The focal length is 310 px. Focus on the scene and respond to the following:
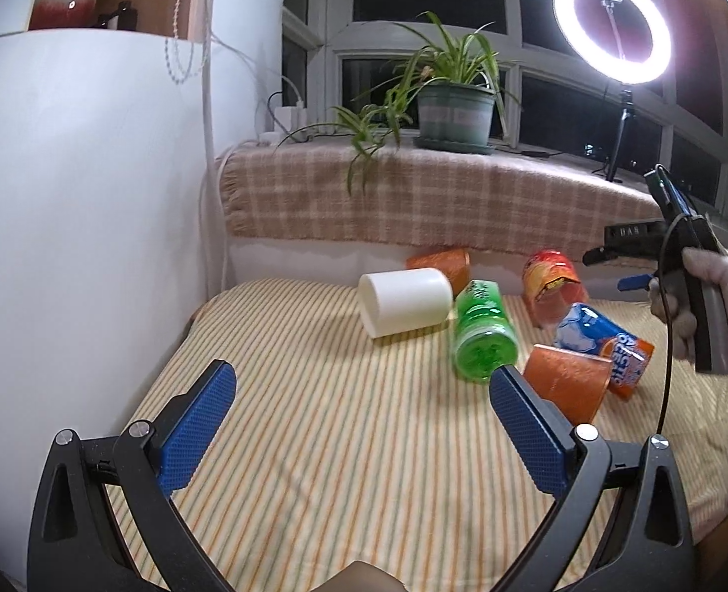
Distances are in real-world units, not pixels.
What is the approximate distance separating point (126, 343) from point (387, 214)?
380 millimetres

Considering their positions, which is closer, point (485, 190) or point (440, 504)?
point (440, 504)

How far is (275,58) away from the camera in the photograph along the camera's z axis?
515mm

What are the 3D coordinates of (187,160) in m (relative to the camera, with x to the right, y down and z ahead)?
(-0.249, -0.188, 0.353)

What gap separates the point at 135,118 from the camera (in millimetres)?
234

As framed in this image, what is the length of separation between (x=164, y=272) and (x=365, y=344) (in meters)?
0.28

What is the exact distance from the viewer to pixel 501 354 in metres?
0.27

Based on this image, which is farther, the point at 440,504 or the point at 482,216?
the point at 482,216

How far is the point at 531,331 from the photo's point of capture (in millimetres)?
359

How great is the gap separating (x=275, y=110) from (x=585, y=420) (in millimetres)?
693

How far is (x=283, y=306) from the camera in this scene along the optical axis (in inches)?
15.98

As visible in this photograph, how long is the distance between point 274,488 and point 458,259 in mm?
338

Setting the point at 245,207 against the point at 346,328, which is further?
the point at 245,207

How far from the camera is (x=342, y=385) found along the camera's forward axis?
29.3 centimetres

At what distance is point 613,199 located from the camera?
344 mm

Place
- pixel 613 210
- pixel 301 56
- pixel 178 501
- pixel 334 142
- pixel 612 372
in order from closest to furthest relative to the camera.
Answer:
pixel 178 501, pixel 612 372, pixel 613 210, pixel 334 142, pixel 301 56

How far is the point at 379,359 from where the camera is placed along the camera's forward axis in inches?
12.79

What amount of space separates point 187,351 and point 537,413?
1.176ft

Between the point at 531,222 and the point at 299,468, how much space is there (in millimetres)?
415

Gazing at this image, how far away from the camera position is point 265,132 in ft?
1.73

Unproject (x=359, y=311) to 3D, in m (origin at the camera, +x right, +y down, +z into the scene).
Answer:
(-0.006, 0.020, 0.401)

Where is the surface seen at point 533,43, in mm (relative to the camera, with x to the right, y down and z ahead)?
(641, -921, 719)

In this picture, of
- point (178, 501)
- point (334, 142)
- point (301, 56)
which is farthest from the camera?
point (301, 56)
